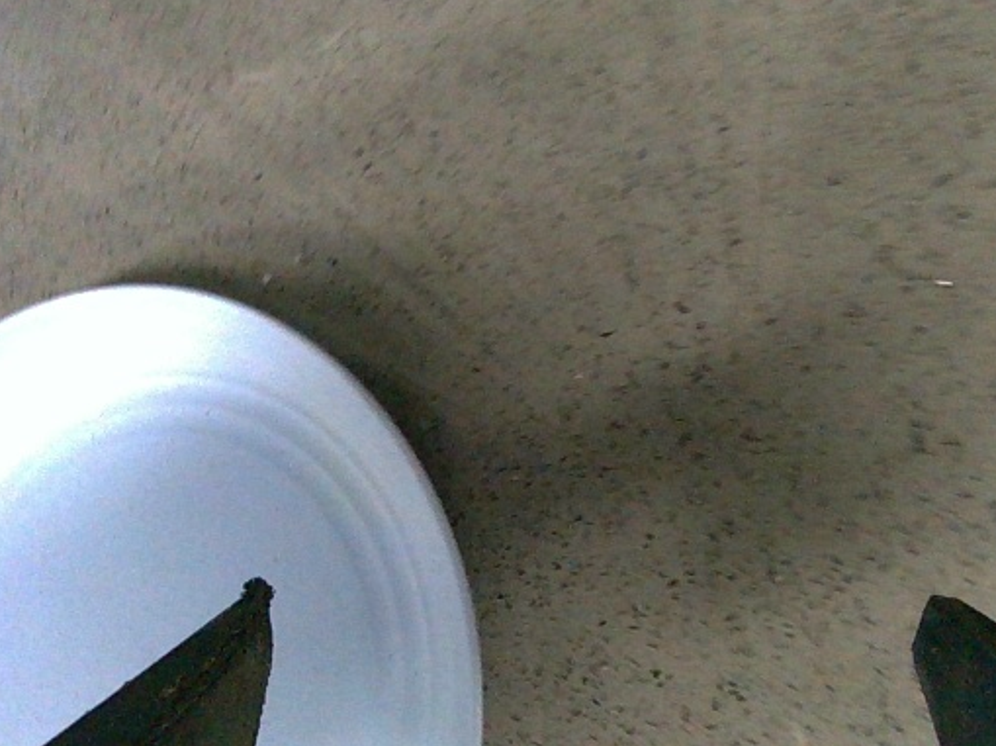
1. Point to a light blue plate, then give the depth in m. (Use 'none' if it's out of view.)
(132, 553), 0.225 m
